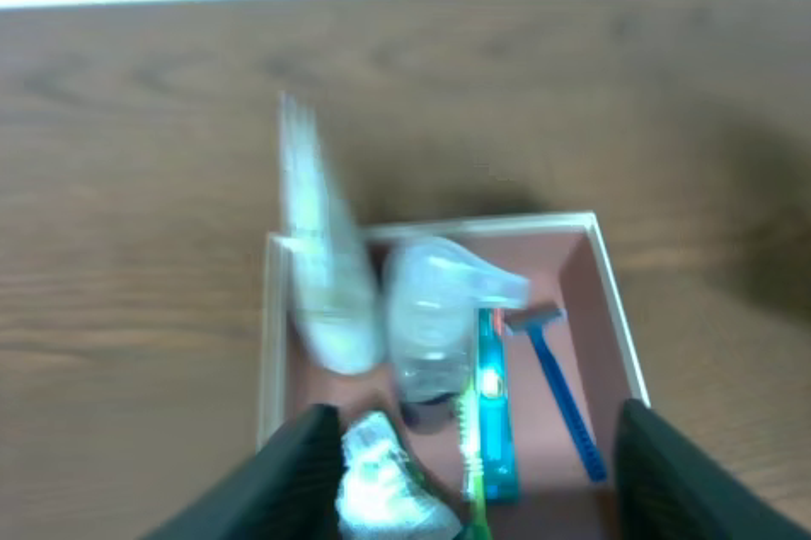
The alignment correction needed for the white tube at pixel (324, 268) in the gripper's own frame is 0.052 meters left and 0.030 meters down.
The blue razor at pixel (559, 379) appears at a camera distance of 0.378 meters.
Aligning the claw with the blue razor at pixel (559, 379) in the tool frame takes 0.065 meters right and 0.183 meters down.
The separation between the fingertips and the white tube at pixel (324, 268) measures 0.125 meters.
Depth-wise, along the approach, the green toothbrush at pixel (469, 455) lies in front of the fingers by 0.179 meters.
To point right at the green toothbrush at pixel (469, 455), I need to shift 0.003 meters right and 0.205 meters down.
